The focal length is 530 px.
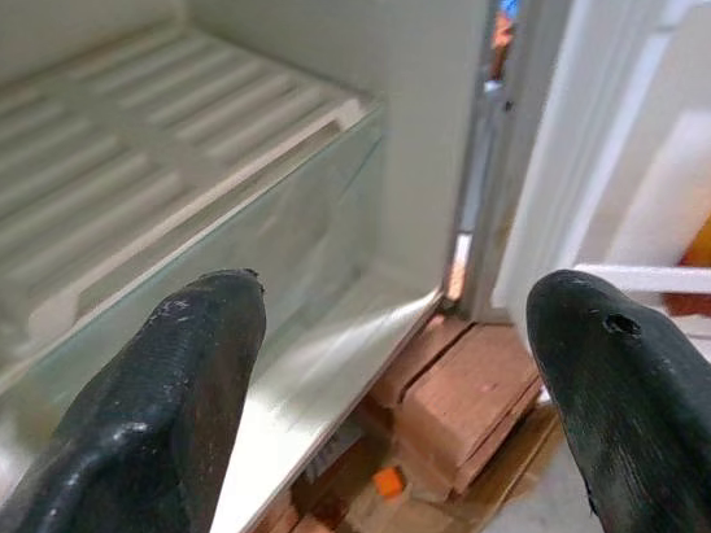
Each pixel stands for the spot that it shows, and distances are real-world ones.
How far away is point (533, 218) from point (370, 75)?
0.615 ft

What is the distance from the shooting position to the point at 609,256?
1.775 feet

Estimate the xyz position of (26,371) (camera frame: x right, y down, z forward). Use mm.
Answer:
(-186, 60, 303)

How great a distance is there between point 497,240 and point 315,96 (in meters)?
0.222

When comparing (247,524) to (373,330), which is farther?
(373,330)

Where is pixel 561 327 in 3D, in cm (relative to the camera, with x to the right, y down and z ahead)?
(3.5, 1.0, 9.1)

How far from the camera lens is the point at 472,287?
0.586 metres

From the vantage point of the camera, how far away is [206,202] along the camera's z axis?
358 mm

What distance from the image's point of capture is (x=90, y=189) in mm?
356

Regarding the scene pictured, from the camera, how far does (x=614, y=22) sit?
0.981 ft

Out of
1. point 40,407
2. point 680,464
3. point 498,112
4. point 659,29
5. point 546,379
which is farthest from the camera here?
point 498,112

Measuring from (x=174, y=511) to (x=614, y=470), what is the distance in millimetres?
59

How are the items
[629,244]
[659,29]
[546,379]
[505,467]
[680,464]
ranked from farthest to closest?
[505,467], [629,244], [659,29], [546,379], [680,464]

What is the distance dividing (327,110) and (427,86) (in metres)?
0.086

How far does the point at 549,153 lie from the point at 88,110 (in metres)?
0.362

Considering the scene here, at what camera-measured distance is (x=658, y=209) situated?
47.6cm

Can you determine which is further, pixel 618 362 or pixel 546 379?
pixel 546 379

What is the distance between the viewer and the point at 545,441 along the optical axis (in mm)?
723

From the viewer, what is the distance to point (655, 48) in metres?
0.273

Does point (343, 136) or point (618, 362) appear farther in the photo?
point (343, 136)

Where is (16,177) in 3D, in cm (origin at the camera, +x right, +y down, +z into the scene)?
(-23.2, -6.1, 36.6)

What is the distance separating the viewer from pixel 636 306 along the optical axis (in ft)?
0.257

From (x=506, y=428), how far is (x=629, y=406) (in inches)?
23.17
